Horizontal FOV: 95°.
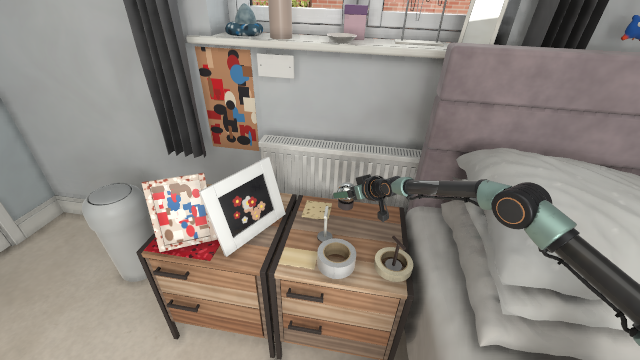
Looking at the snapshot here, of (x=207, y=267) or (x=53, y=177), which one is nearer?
(x=207, y=267)

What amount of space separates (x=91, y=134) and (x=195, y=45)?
30.80 inches

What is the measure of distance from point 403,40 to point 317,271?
88.4 centimetres

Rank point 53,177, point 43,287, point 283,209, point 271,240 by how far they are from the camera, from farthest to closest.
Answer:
point 53,177, point 43,287, point 283,209, point 271,240

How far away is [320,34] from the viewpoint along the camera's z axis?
121.1 centimetres

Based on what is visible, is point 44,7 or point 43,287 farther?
point 43,287

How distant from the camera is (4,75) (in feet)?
4.49

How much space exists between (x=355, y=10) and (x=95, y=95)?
3.944 ft

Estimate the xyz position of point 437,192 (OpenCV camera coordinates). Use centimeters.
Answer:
(23.8, 2.5, 60.0)

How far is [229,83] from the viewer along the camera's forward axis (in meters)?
1.20

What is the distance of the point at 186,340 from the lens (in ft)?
3.87

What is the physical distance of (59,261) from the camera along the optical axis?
1.49 metres

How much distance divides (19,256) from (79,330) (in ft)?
2.21

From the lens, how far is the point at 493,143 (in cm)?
91.4

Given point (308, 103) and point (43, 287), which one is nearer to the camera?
point (308, 103)

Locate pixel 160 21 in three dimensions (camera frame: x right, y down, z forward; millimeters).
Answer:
(-557, -554, 1033)

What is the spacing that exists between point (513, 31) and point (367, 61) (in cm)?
47.1

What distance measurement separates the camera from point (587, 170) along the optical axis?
0.72 meters

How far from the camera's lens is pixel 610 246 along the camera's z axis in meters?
0.56

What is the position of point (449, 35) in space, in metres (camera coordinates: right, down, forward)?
(0.498, -0.555, 1.137)

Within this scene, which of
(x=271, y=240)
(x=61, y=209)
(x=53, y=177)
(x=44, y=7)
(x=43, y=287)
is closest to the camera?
(x=271, y=240)

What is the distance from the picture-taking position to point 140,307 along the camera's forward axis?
1.29 metres

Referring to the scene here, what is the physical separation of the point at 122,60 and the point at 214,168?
58.0 centimetres
